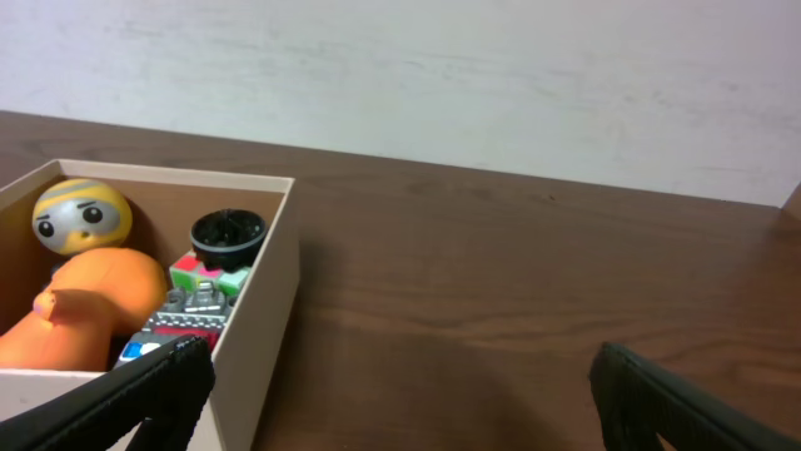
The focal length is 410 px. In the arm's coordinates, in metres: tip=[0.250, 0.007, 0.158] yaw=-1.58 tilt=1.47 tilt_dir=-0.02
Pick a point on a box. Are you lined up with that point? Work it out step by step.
Box: at (173, 194)
Spot straight below the gripper: below the image
Gap right in the image ≈ -0.170 m
Gap up in the image ≈ 0.213 m
Image right, in the arm's axes = (cos(yaw), sin(yaw)) = (cos(-1.58), sin(-1.58)) = (-0.009, -1.000)
Image up, in the arm's axes = (-sin(yaw), cos(yaw)) = (1.000, -0.009)
Move = gap right × image right + gap up × image up = -0.170 × (-0.009, -1.000) + 0.213 × (1.000, -0.009) = (0.215, 0.168) m
Goal = tip + move = (0.250, 0.007) + (0.215, 0.168) = (0.465, 0.175) m
Distance to move = √(0.215² + 0.168²) = 0.273 m
Lined up (within 0.02 m)? 0.273 ≥ 0.02, so no
